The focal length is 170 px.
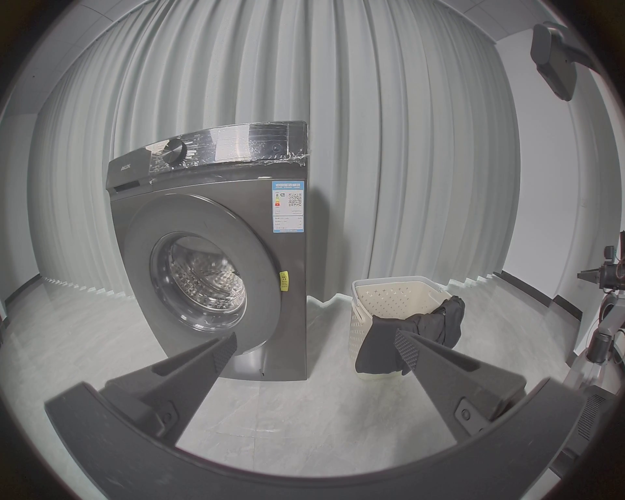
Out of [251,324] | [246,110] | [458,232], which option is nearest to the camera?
[251,324]

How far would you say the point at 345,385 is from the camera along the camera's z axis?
1.810 feet

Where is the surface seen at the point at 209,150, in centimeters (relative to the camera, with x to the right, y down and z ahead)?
(-21.7, -20.9, 29.1)

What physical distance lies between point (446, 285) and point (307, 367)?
129.0 centimetres

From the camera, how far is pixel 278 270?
15.62 inches

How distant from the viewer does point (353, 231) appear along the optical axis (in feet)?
3.251

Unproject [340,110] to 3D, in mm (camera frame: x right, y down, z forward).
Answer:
(149, -733, 728)

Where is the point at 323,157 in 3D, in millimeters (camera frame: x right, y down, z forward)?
(60, -480, 816)

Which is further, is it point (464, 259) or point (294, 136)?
point (464, 259)

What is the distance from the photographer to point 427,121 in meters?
0.762

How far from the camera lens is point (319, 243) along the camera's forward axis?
965mm

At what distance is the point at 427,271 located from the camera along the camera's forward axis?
1.116 m

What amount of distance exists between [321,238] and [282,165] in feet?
2.136

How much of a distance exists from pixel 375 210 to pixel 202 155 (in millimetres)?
853

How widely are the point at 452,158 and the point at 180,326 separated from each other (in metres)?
1.651

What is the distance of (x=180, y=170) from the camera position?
0.970 feet

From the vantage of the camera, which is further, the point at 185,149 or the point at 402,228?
the point at 402,228

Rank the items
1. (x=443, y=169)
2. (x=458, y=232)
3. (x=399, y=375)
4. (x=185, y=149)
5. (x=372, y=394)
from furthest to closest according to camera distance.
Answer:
(x=458, y=232) → (x=443, y=169) → (x=399, y=375) → (x=372, y=394) → (x=185, y=149)

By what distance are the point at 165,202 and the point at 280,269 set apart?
307 millimetres

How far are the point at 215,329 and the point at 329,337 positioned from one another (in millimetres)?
567

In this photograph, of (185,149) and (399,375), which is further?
(399,375)

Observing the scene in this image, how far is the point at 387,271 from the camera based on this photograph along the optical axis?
3.423 ft

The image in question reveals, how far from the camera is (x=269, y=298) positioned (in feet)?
1.232
